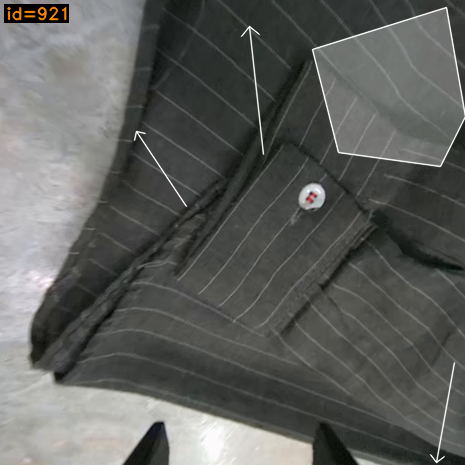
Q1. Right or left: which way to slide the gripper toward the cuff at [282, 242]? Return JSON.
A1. {"value": "right"}

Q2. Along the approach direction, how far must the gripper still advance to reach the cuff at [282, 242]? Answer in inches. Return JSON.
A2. {"value_in": 2.9}

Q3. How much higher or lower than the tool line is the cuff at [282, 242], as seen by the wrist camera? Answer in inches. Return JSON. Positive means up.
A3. {"up_in": 1.1}

